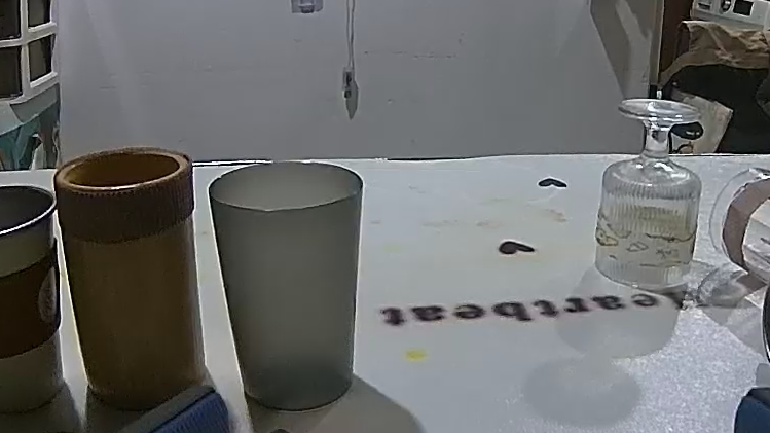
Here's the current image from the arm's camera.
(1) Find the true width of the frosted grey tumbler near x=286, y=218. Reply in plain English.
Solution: The true width of the frosted grey tumbler near x=286, y=218 is 6.4 centimetres.
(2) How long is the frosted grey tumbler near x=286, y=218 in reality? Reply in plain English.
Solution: The physical length of the frosted grey tumbler near x=286, y=218 comes to roughly 12.4 centimetres.
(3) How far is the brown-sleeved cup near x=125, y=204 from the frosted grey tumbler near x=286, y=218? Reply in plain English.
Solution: The actual distance between the brown-sleeved cup near x=125, y=204 and the frosted grey tumbler near x=286, y=218 is close to 7.7 centimetres.
